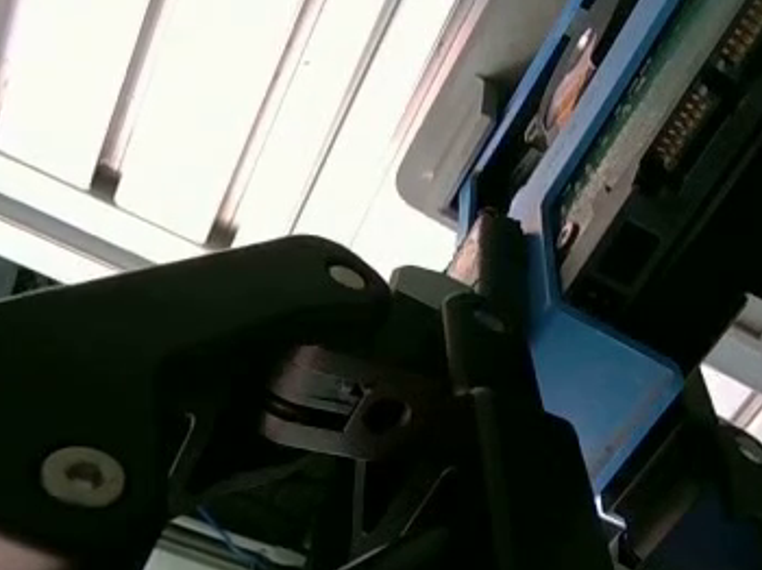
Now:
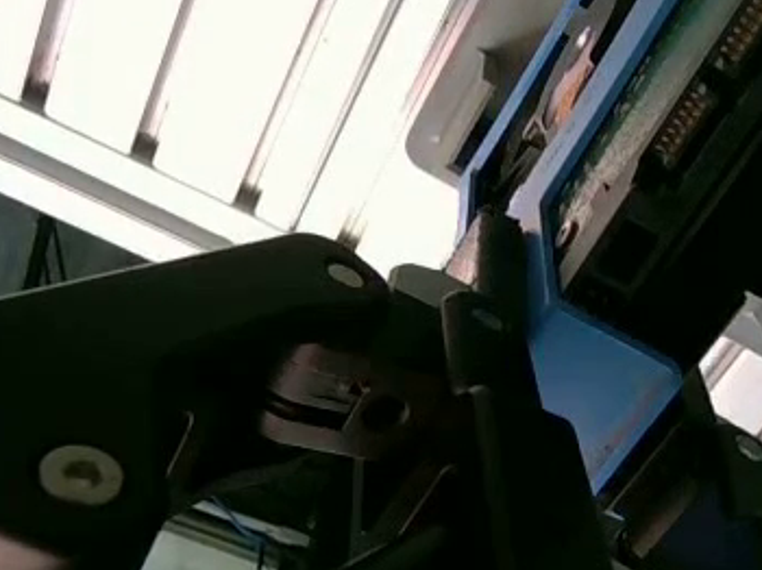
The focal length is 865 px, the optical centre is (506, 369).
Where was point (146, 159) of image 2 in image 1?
[107, 196]
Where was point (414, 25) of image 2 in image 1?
[406, 46]
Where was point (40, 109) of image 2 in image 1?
out of view
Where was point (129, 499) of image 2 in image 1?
on the gripper
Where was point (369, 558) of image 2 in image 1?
on the gripper
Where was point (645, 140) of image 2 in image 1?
moved
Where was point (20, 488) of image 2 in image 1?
on the gripper
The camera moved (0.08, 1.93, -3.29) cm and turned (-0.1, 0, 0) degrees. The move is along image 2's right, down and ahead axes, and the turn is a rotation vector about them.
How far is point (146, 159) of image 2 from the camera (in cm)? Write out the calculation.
Same point in image 1: (107, 196)
Lens distortion: small
Corrected for the turn = (107, 196) rotated by (0.1, 0, 0) degrees = (107, 194)
Parallax in x = 107 - 146 = -39 px
Pixels from centre = 107 - 506 = -399 px
Depth = (focal length · move right - pixels from centre · move ahead) / parallax = (865 · 0.08 - (-399) · (-3.29)) / (-39) = (69.2 - 1312.71) / (-39) = -1243.51 / (-39) = 31.9 cm
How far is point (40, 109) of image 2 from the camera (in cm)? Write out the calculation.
Same point in image 1: out of view, so can't triangulate
Estimated depth ≈ 30.6 cm
